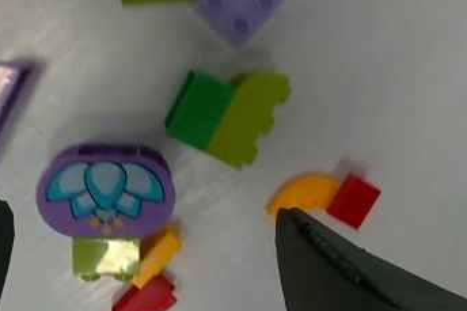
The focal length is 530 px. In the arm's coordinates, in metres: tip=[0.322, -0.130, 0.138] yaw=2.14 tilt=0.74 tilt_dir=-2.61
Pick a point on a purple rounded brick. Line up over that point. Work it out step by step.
Purple rounded brick: at (101, 190)
Spot straight below the gripper: (146, 162)
Gap right in the image ≈ -0.021 m
Gap up in the image ≈ -0.013 m
Image right, in the arm's axes = (cos(yaw), sin(yaw)) = (cos(2.14), sin(2.14)) = (-0.539, 0.842)
Image up, in the arm's axes = (-sin(yaw), cos(yaw)) = (-0.842, -0.539)
Move = gap right × image right + gap up × image up = -0.021 × (-0.539, 0.842) + (-0.013) × (-0.842, -0.539) = (0.022, -0.011) m
New position = tip + move = (0.322, -0.130) + (0.022, -0.011) = (0.344, -0.141) m
Length of the move = √(0.022² + (-0.011)²) = 0.025 m
Lined up before moving (within 0.02 m)? 0.025 ≥ 0.02, so no
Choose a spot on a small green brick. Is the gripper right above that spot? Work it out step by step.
Small green brick: at (200, 107)
Spot straight below the gripper: (146, 162)
Gap right in the image ≈ 0.023 m
Gap up in the image ≈ 0.025 m
Image right, in the arm's axes = (cos(yaw), sin(yaw)) = (cos(2.14), sin(2.14)) = (-0.539, 0.842)
Image up, in the arm's axes = (-sin(yaw), cos(yaw)) = (-0.842, -0.539)
Move = gap right × image right + gap up × image up = 0.023 × (-0.539, 0.842) + 0.025 × (-0.842, -0.539) = (-0.033, 0.006) m
New position = tip + move = (0.322, -0.130) + (-0.033, 0.006) = (0.289, -0.124) m
Length of the move = √((-0.033)² + 0.006²) = 0.034 m
Lined up (within 0.02 m)? 0.034 ≥ 0.02, so no
